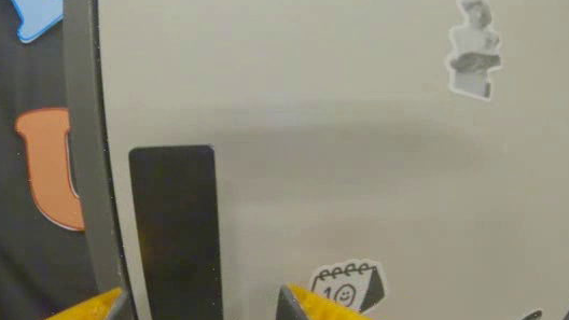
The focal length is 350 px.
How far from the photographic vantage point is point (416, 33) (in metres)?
0.159

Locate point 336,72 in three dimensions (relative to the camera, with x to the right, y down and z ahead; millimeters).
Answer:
(26, -46, 157)

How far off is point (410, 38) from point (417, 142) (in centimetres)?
6.0

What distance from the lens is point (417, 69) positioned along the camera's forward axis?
6.36 inches

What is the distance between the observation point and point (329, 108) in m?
0.159

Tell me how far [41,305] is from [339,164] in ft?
3.376

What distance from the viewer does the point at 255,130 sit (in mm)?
157

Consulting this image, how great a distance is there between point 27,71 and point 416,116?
2.897 feet

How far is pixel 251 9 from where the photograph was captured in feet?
0.488

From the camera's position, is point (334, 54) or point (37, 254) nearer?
point (334, 54)

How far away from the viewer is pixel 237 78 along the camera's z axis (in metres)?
0.153

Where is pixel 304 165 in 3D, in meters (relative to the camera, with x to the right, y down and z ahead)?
(0.009, 0.003, 0.162)

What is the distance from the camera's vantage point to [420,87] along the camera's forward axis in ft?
0.535

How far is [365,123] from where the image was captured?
0.162m

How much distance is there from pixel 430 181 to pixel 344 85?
72mm

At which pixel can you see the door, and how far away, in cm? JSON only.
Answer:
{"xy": [352, 119], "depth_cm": 16.1}
